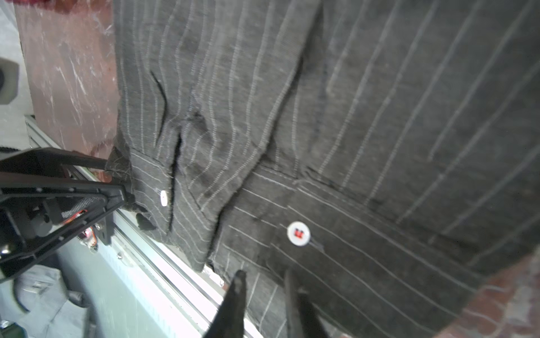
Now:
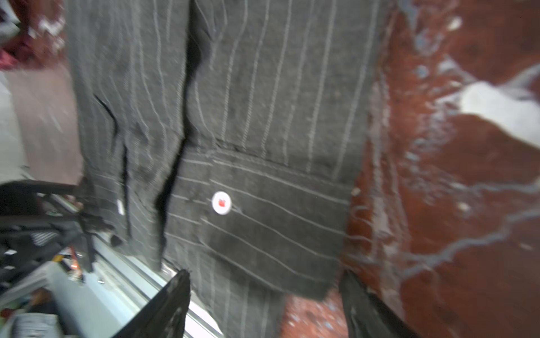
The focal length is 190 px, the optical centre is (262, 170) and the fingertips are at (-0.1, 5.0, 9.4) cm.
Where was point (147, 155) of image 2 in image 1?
[208, 155]
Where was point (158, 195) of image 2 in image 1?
[222, 207]
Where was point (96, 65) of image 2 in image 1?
[158, 36]
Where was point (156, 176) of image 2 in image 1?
[220, 184]
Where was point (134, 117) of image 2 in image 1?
[194, 106]
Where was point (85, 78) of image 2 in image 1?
[137, 46]
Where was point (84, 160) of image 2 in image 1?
[121, 135]
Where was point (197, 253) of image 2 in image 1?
[258, 273]
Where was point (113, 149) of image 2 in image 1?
[160, 134]
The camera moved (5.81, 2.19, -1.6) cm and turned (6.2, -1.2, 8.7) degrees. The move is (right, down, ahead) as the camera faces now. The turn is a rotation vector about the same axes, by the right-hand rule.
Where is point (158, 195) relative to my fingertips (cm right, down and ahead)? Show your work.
Match in image 1: (222, 207)
Lens distortion: small
Without the rotation = (222, 207) rotated by (-6.2, 1.2, -8.7) degrees = (233, 234)
Parallax in x = 233 - 158 = 75 px
Pixels from centre = 233 - 262 = -29 px
Depth = (focal length × move right - pixels from centre × move ahead) / parallax = (190 × 5.81 - (-29) × (-1.6)) / 75 = (1103.9 - 46.4) / 75 = 1057.5 / 75 = 14.1 cm
Right of the camera = (x - centre x) × depth / focal length = (158 - 262) × 14.1 / 190 = -7.7 cm
Down from the camera = (y - centre y) × depth / focal length = (195 - 170) × 14.1 / 190 = 1.9 cm
From the fingertips = (right, down, depth) - fingertips = (-7.7, 1.9, 14.1) - (-0.1, 5.0, 9.4) = (-7.6, -3.1, 4.7) cm
Between the fingers? no
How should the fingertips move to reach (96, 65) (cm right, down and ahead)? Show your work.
Match in image 1: (158, 36)
Lens distortion: small
Without the rotation = (158, 36) rotated by (-6.2, 1.2, -8.7) degrees = (153, 81)
Parallax in x = 153 - 96 = 57 px
Pixels from centre = 153 - 262 = -109 px
Depth = (focal length × move right - pixels from centre × move ahead) / parallax = (190 × 5.81 - (-109) × (-1.6)) / 57 = (1103.9 - 174.4) / 57 = 929.5 / 57 = 16.3 cm
Right of the camera ≈ -14.3 cm
Down from the camera ≈ -8.5 cm
From the fingertips = (right, down, depth) - fingertips = (-14.3, -8.5, 16.3) - (-0.1, 5.0, 9.4) = (-14.2, -13.5, 6.9) cm
Between the fingers? no
